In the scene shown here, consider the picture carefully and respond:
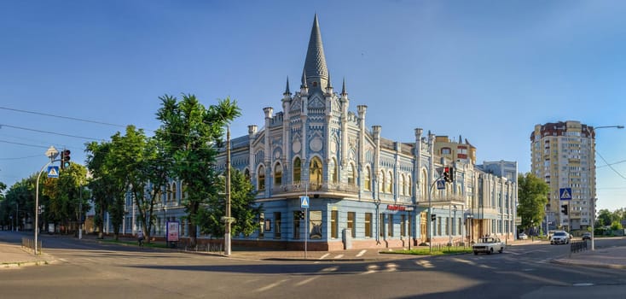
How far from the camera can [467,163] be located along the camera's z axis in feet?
211

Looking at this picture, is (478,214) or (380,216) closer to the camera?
(380,216)

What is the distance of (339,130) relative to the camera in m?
41.8

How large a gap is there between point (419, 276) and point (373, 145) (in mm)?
26300

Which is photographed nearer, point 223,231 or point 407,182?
point 223,231

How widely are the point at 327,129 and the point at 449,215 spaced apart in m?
19.4

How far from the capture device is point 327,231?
39656 millimetres

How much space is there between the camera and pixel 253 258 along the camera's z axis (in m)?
32.5

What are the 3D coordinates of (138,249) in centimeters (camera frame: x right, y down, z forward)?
(-1424, 818, 4134)

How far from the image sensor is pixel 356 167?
1709 inches

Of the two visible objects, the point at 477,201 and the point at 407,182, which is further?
the point at 477,201

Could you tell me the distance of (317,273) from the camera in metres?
20.8

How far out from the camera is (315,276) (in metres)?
19.6

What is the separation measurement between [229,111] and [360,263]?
2066 centimetres

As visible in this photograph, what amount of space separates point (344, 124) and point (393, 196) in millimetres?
10660

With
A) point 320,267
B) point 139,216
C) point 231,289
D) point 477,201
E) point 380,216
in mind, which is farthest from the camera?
point 477,201

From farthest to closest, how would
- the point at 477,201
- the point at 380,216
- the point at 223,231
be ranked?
the point at 477,201
the point at 380,216
the point at 223,231

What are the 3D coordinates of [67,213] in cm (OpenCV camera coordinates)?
(-3833, 1006, 7912)

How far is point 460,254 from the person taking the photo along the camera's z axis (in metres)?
39.0

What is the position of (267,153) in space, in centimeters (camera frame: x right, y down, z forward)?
(-397, 33, 4403)

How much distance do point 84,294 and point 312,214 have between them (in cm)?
2672

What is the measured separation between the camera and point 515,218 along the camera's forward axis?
77625mm

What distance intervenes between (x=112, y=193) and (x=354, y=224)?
116 feet
